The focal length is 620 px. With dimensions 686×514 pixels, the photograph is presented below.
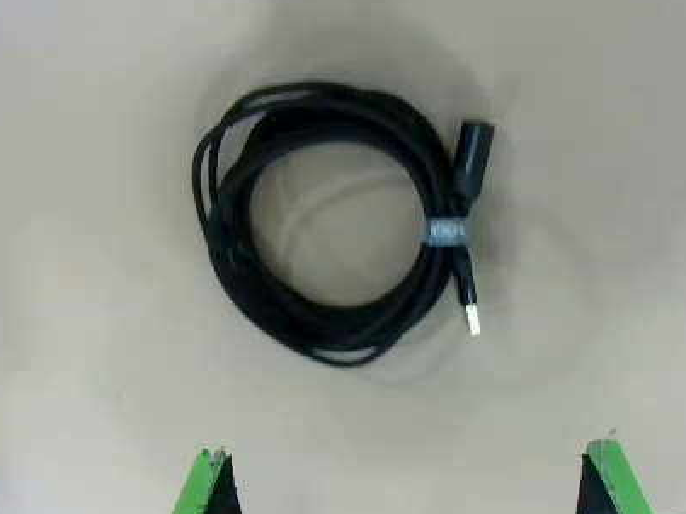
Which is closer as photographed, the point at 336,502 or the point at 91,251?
the point at 336,502

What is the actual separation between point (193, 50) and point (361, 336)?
0.17m

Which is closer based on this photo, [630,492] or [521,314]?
[630,492]

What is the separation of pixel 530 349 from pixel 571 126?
10.2 cm

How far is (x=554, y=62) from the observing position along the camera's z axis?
24.3 cm

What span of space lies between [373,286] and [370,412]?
0.07 m

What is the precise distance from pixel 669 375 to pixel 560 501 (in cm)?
8.6

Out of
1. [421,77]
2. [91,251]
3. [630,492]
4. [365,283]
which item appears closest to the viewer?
[630,492]

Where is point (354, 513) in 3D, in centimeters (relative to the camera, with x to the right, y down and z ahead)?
(0.5, 14.1, 32.0)

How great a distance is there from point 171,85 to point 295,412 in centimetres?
18.3

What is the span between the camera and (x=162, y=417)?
0.35 meters

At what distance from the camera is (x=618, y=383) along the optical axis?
0.26 m

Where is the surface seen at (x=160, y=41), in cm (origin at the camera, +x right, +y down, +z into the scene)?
(-9.7, -11.3, 30.4)

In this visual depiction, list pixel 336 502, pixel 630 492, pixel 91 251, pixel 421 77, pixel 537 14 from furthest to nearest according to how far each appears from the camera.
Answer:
1. pixel 91 251
2. pixel 336 502
3. pixel 421 77
4. pixel 537 14
5. pixel 630 492

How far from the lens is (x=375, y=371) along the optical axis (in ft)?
0.98

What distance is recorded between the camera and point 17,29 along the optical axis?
1.105 feet

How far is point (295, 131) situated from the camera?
0.27 m

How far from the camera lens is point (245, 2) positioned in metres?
0.28

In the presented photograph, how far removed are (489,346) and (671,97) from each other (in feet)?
0.46

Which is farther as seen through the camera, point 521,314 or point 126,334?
point 126,334

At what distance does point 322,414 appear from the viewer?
0.31m

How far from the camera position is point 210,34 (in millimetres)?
294

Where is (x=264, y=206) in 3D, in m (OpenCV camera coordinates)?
(-0.039, -0.025, 0.301)
